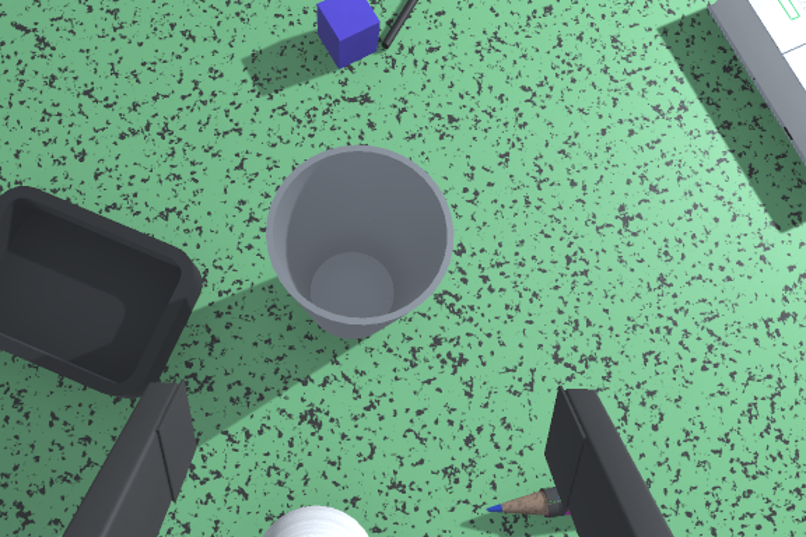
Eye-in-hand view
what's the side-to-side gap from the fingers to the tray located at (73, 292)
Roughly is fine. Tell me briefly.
From here, 182 mm to the left.

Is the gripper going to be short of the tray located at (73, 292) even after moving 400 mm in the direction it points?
no

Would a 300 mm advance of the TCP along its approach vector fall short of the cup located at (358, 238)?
no

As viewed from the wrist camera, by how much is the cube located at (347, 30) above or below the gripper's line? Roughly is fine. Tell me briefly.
Go 60 mm up.

